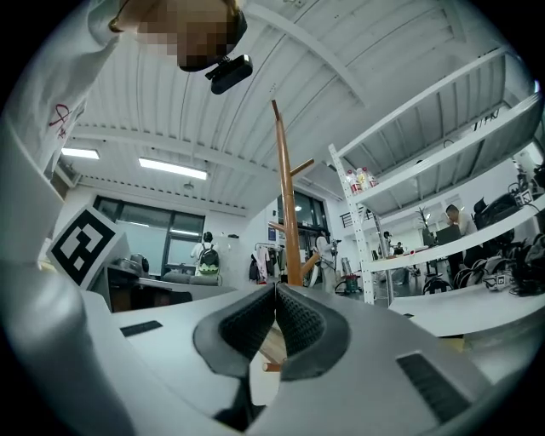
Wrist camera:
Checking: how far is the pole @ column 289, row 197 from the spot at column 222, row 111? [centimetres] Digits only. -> 185
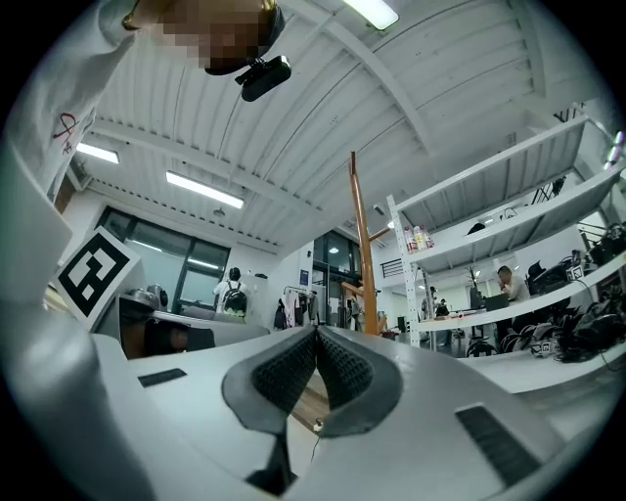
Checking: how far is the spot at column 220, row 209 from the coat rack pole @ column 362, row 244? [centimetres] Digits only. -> 251
